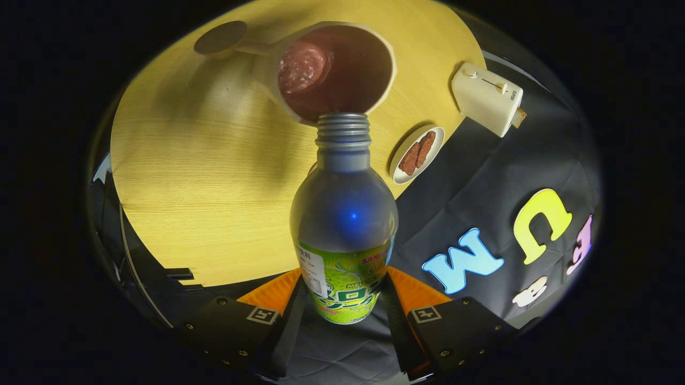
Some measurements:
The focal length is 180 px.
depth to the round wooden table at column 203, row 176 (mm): 194
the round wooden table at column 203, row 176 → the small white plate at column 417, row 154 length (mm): 485
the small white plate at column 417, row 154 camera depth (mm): 440
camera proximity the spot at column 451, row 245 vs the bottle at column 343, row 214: bottle at column 343, row 214
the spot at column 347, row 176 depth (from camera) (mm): 83
